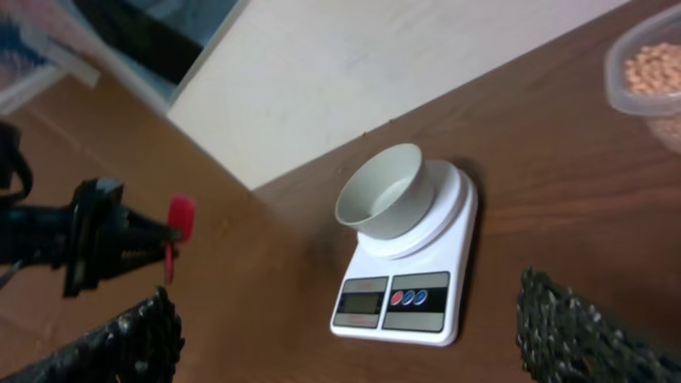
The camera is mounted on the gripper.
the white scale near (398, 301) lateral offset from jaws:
right: 6 centimetres
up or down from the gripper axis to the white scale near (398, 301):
down
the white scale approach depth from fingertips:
18 centimetres
